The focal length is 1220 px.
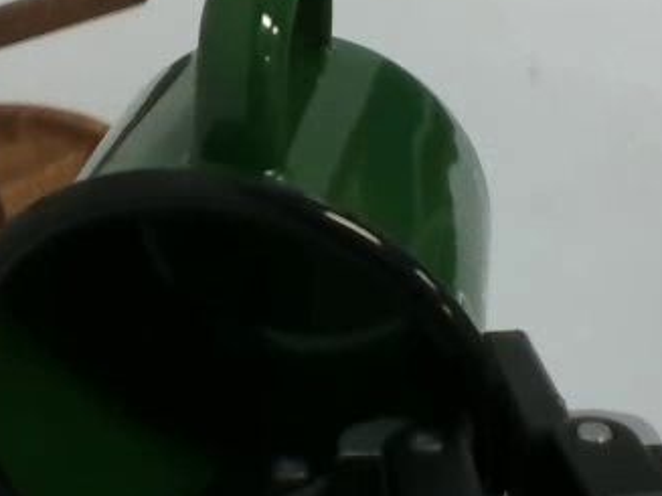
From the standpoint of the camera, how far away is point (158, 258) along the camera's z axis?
231 mm

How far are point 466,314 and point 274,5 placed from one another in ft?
0.165

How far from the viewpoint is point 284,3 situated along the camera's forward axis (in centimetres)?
17.1

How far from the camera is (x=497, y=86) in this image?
1.574ft

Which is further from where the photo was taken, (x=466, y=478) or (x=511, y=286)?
(x=511, y=286)

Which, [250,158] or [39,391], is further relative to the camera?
[39,391]

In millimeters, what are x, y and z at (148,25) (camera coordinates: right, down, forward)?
(-72, -88, 479)

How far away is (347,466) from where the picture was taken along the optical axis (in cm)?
15.3

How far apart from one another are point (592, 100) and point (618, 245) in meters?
0.066

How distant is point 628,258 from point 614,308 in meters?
0.022

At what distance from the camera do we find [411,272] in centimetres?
16.2

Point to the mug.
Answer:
(292,282)

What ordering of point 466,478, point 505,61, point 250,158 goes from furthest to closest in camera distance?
point 505,61, point 250,158, point 466,478

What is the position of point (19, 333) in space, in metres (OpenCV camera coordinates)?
(-0.051, 0.014, 0.199)

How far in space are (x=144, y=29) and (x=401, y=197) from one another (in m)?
0.318

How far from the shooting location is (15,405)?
0.654ft

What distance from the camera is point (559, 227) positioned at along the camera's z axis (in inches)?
17.64

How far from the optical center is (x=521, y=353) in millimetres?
183
